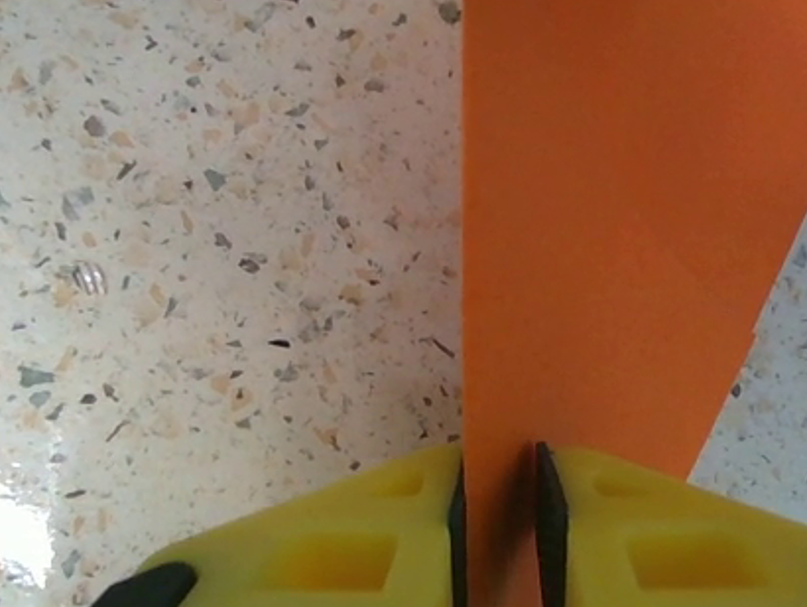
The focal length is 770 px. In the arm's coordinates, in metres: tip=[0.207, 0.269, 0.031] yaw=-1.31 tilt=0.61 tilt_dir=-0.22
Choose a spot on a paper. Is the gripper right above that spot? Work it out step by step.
Paper: at (652, 152)
Going straight down, the gripper lands at: (501, 479)
Error right in the image ≈ 0.026 m
Error up in the image ≈ 0.043 m
Image right, in the arm's axes = (cos(yaw), sin(yaw)) = (cos(-1.31), sin(-1.31)) = (0.258, -0.966)
Image up, in the arm's axes = (-sin(yaw), cos(yaw)) = (0.966, 0.258)
Move = error right × image right + error up × image up = 0.026 × (0.258, -0.966) + 0.043 × (0.966, 0.258) = (0.048, -0.014) m
Goal = tip + move = (0.207, 0.269) + (0.048, -0.014) = (0.255, 0.255) m
Distance to move = √(0.048² + (-0.014)²) = 0.050 m
Lined up (within 0.02 m)? 0.050 ≥ 0.02, so no
